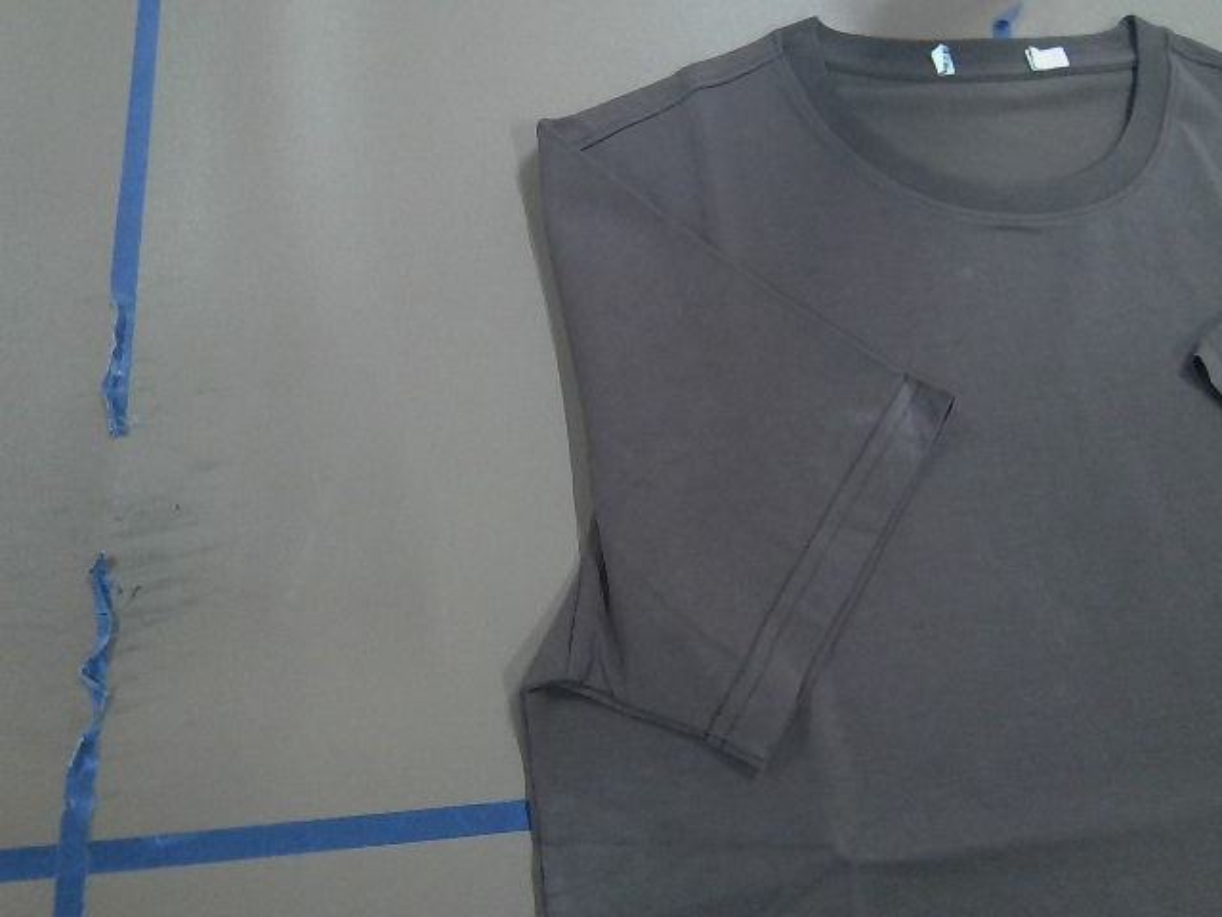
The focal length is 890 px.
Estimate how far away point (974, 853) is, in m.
0.31
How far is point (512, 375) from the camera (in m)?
0.35
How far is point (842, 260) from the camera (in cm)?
38.7
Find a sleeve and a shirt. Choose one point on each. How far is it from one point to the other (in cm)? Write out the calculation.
Sleeve: pixel (760, 444), depth ≈ 35.4 cm
Shirt: pixel (881, 654), depth ≈ 33.1 cm
Difference across the image ≈ 8.9 cm
Depth difference = 35.4 - 33.1 = 2.3 cm
Distance = sqrt(difference across the image^2 + depth difference^2) = sqrt(8.9^2 + 2.3^2) = 9.2 cm
